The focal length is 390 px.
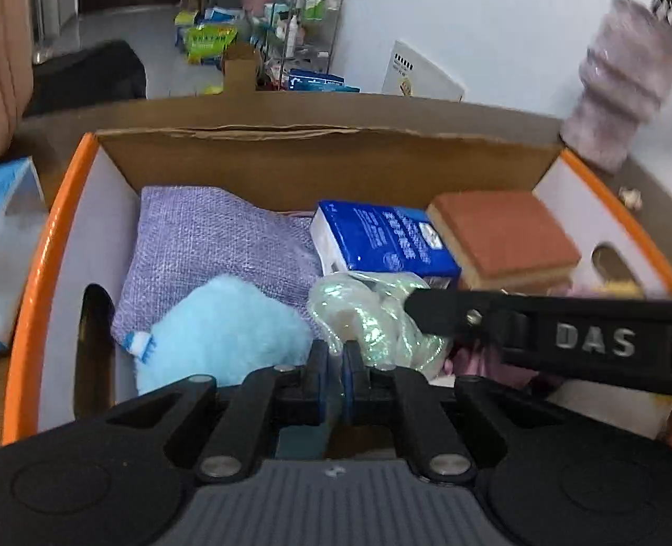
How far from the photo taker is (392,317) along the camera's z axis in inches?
6.09

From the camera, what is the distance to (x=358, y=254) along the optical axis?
0.19m

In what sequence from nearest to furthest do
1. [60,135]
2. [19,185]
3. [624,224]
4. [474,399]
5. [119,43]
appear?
[474,399] < [19,185] < [624,224] < [60,135] < [119,43]

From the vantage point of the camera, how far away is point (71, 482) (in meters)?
0.05

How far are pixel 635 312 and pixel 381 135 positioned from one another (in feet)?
0.60

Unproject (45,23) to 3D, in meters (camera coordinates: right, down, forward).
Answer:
(-2.529, -2.116, 2.138)

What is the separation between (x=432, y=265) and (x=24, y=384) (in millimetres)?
191

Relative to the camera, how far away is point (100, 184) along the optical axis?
162 millimetres

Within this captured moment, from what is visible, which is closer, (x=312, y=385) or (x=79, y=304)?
(x=312, y=385)

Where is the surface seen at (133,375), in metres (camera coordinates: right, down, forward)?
(-0.085, 0.044, 0.146)

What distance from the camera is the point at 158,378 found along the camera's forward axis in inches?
4.75

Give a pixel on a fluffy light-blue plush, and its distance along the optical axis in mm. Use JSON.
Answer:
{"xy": [223, 331], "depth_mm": 135}

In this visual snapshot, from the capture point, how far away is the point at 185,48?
2208 mm

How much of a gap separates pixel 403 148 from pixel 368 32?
1469 millimetres

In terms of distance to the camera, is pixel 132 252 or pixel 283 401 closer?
pixel 283 401

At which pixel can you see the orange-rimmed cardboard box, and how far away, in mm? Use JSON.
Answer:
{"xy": [50, 241], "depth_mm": 116}

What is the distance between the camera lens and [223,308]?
5.59 inches

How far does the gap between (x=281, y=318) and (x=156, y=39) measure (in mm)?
3277

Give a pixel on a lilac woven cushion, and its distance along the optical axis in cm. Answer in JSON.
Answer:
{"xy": [213, 241], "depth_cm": 17.7}

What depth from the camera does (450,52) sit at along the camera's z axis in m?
0.99
